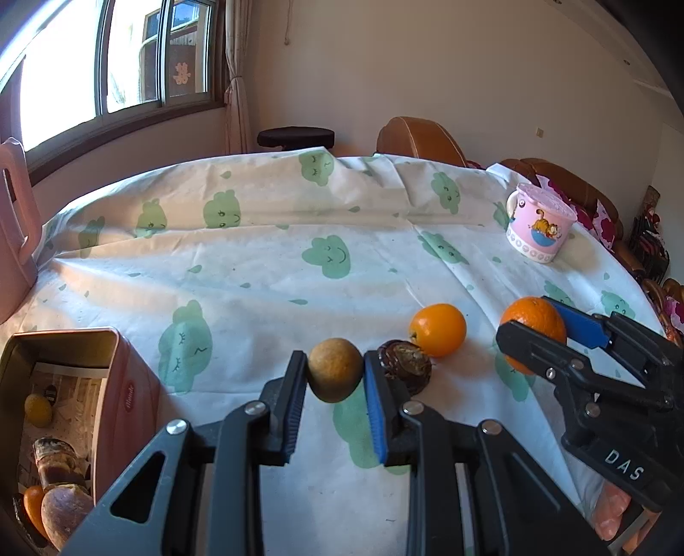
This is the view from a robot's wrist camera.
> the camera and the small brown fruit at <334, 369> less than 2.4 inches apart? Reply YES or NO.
NO.
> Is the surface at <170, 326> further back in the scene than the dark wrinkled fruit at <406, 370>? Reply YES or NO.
YES.
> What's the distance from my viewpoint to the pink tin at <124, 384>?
3.6 inches.
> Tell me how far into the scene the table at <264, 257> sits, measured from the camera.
9.1 inches.
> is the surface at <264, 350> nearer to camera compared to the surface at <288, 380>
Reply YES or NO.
NO.
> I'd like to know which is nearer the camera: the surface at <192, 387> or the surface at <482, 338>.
The surface at <192, 387>.
